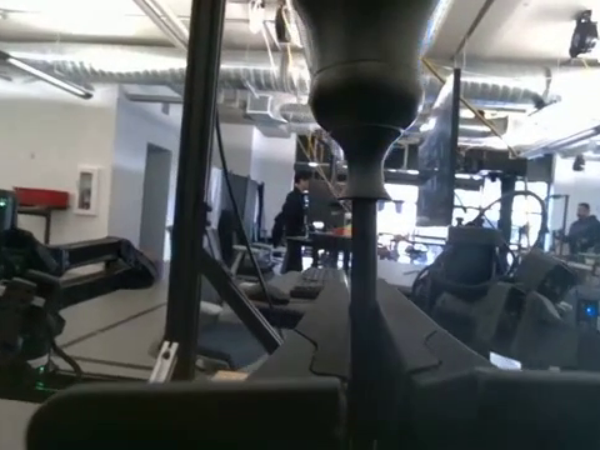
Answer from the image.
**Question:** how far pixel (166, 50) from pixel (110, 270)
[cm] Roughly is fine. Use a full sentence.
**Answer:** A string stretched from pixel (166, 50) to pixel (110, 270) would measure 439 centimetres.

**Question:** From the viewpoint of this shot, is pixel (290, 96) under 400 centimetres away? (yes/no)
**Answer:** no

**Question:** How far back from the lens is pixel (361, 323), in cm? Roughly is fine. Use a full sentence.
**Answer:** Seen from the camera, pixel (361, 323) lies at a depth of 8 centimetres.

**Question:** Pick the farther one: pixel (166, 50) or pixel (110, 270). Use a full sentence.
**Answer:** Comparing how far pixel (166, 50) and pixel (110, 270) are from the camera, the farther is pixel (166, 50).

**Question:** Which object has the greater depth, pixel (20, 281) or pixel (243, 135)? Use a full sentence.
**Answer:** Of pixel (20, 281) and pixel (243, 135), the more distant from the viewpoint is pixel (243, 135).

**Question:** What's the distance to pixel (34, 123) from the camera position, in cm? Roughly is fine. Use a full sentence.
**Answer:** Looking through the camera, pixel (34, 123) is about 517 centimetres away.

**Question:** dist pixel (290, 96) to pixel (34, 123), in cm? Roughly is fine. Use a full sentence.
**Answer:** Measured point to point, pixel (290, 96) and pixel (34, 123) are 325 centimetres apart.

